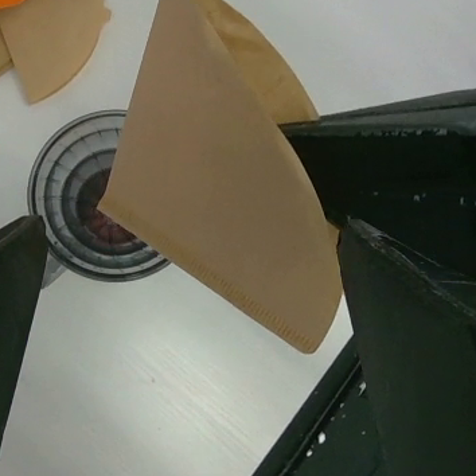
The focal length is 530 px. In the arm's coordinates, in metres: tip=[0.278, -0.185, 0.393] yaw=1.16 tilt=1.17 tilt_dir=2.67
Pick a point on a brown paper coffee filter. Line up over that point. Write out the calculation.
Brown paper coffee filter: pixel (210, 184)
Where the gripper would land: (169, 258)
Gap right in the picture ≈ 0.013 m
Gap up in the picture ≈ 0.023 m
Picture right, in the arm's axes = (cos(yaw), sin(yaw)) = (cos(1.16), sin(1.16)) = (0.399, 0.917)
Picture up, in the arm's axes = (-sin(yaw), cos(yaw)) = (-0.917, 0.399)
Move = gap right × picture right + gap up × picture up = 0.013 × (0.399, 0.917) + 0.023 × (-0.917, 0.399) = (-0.016, 0.021) m
New position = tip + move = (0.278, -0.185) + (-0.016, 0.021) = (0.262, -0.164) m
Distance to move = √((-0.016)² + 0.021²) = 0.026 m
Already lined up (within 0.02 m)? 0.026 ≥ 0.02, so no
